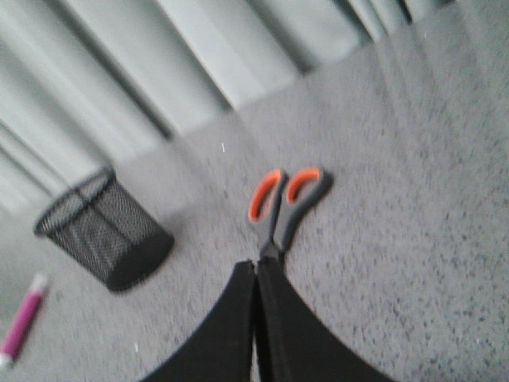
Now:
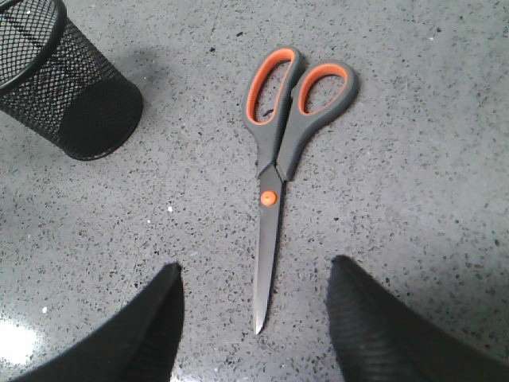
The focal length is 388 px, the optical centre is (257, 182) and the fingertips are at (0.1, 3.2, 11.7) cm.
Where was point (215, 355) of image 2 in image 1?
out of view
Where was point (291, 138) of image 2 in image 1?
[283, 221]
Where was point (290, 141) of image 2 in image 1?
[282, 223]
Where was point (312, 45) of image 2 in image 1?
[297, 167]
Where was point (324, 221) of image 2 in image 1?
[318, 270]
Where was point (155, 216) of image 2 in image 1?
[177, 315]
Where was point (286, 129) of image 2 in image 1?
[279, 217]
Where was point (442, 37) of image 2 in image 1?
[387, 134]
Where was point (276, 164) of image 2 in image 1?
[274, 242]
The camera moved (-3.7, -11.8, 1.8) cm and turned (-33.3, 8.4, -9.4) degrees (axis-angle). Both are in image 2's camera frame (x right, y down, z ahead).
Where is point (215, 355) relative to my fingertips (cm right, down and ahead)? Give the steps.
Same point in image 1: out of view, so can't triangulate
Depth by eye: about 22.7 cm
Right of the camera = (x - centre x) * depth / focal length = (215 - 257) * 22.7 / 388 = -2.5 cm
Down from the camera = (y - centre y) * depth / focal length = (355 - 182) * 22.7 / 388 = 10.1 cm
From the fingertips = (right, down, depth) - fingertips = (-2.5, 10.1, 22.7) - (0.1, 3.2, 11.7) = (-2.6, 6.9, 11.0) cm
Between the fingers? no
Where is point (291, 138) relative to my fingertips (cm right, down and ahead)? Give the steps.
Same point in image 1: (283, 221)
Lens distortion: small
Without the rotation = (283, 221) rotated by (33.3, -8.4, 9.4) degrees = (237, -21)
Parallax in y = -21 - 138 = -159 px
Pixels from centre = -21 - 182 = -203 px
Depth = (focal length * move down - pixels from centre * move ahead) / parallax = (388 * (-11.8) - (-203) * 1.8) / (-159) = (-4578.4 - (-365.4)) / (-159) = -4213 / (-159) = 26.5 cm
Right of the camera = (x - centre x) * depth / focal length = (291 - 257) * 26.5 / 388 = 2.3 cm
Down from the camera = (y - centre y) * depth / focal length = (138 - 182) * 26.5 / 388 = -3.0 cm
From the fingertips = (right, down, depth) - fingertips = (2.3, -3.0, 26.5) - (0.1, 3.2, 11.7) = (2.2, -6.2, 14.8) cm
Between the fingers? no
